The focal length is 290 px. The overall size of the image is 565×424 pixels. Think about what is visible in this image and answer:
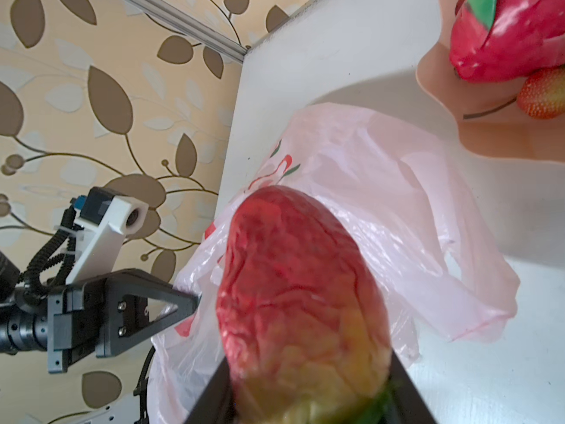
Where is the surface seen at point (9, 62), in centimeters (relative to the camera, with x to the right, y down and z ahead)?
(-55.0, -28.6, 62.6)

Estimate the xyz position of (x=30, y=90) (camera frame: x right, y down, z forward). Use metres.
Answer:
(-0.523, -0.242, 0.646)

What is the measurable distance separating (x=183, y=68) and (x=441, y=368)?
852mm

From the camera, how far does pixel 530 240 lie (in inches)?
8.88

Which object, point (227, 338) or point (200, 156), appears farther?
point (200, 156)

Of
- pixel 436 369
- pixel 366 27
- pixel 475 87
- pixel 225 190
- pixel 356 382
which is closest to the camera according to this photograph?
pixel 356 382

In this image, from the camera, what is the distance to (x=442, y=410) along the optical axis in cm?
27.0

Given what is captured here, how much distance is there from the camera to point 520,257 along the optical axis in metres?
0.231

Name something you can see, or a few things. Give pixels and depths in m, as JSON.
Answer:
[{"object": "big red strawberry", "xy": [299, 294], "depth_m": 0.072}, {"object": "dragon fruit", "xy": [537, 21], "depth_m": 0.168}, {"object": "small strawberry", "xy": [550, 92], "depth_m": 0.184}]

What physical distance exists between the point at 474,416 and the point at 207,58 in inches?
35.99

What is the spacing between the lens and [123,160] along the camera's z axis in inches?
29.39

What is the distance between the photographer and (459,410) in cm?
25.8

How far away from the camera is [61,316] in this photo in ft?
0.867

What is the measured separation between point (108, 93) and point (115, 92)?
1.4cm

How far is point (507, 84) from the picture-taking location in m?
0.222

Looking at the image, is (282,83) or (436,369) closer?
(436,369)

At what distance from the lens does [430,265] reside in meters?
0.164

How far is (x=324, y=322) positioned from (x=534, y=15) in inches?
9.33
